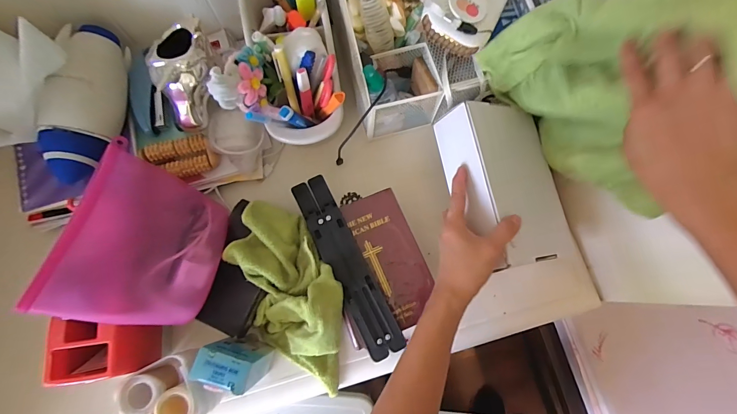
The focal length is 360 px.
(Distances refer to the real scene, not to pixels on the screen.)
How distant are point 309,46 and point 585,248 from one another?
0.458 m

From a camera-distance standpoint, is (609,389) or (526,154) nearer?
(526,154)

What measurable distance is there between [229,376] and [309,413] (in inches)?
25.92

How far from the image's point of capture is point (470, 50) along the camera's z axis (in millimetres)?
403

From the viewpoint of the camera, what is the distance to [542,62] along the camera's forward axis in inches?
16.50

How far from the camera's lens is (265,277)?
415 mm

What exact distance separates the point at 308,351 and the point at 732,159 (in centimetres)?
43.5

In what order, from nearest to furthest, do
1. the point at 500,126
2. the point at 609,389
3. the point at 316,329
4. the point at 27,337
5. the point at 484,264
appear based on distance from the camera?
the point at 484,264 → the point at 316,329 → the point at 500,126 → the point at 27,337 → the point at 609,389

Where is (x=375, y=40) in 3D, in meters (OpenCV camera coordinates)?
(0.010, -0.217, 0.467)

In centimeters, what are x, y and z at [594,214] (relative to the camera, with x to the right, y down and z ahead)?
(29.5, 1.0, 46.8)

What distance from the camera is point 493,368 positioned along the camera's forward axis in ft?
4.003

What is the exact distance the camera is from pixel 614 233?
17.59 inches

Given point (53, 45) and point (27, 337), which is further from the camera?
point (27, 337)

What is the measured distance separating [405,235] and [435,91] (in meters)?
0.190

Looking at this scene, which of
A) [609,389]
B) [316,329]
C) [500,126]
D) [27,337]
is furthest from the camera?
[609,389]

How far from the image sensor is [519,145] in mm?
459

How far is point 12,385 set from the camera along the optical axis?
1.753 ft

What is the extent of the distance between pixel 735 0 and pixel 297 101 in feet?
1.358

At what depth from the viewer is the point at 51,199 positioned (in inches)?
19.49

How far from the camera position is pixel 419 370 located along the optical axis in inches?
13.12

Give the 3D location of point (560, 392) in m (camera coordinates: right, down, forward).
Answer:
(0.437, 0.422, 0.816)

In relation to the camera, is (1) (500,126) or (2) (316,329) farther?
(1) (500,126)

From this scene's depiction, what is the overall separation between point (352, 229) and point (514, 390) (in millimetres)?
1004
